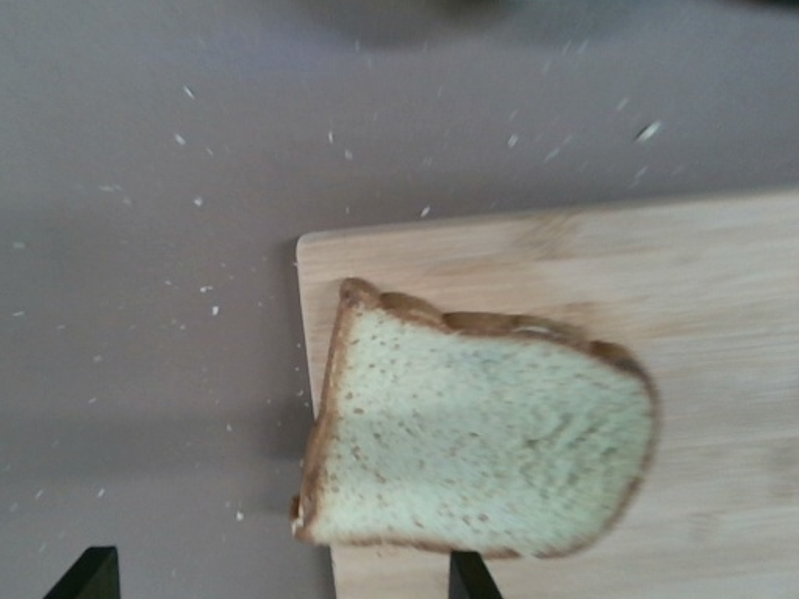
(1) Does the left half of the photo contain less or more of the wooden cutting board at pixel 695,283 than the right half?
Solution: less
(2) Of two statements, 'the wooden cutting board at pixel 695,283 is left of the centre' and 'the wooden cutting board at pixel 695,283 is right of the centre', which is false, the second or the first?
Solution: the first
